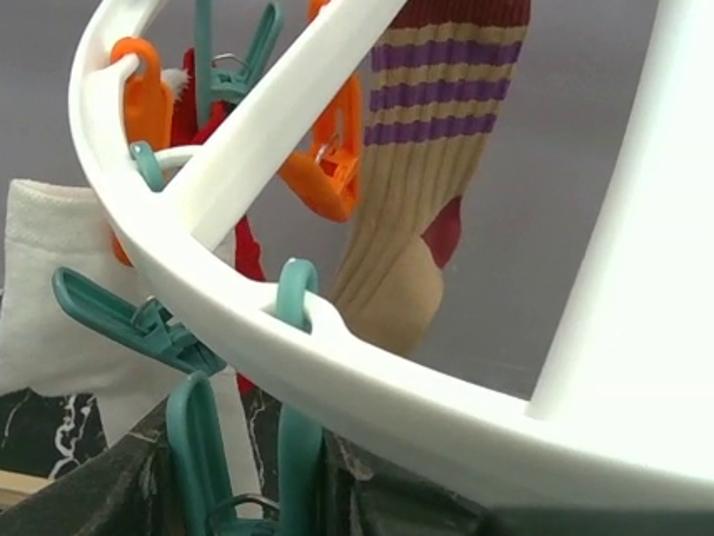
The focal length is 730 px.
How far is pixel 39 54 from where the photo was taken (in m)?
0.47

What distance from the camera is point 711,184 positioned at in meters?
0.12

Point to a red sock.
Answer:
[249,252]

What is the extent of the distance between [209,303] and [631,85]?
1.253 ft

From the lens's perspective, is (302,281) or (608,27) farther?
(608,27)

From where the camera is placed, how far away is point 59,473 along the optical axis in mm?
516

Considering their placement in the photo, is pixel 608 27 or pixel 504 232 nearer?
pixel 608 27

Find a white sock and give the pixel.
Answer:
(35, 251)

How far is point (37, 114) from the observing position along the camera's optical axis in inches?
19.63

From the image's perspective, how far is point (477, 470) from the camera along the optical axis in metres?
0.09

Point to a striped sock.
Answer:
(431, 136)

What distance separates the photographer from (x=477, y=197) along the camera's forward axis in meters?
0.50

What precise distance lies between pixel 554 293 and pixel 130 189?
17.81 inches

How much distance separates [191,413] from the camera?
0.402ft

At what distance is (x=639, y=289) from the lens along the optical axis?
10.6cm

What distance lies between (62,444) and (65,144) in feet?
0.74

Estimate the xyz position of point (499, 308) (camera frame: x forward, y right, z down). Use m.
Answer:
(0.562, 0.107, 0.031)

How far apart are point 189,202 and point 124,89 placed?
0.171 ft

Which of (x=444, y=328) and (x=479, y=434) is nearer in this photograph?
(x=479, y=434)

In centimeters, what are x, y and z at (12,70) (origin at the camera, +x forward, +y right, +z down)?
(47.7, -23.3, -13.3)
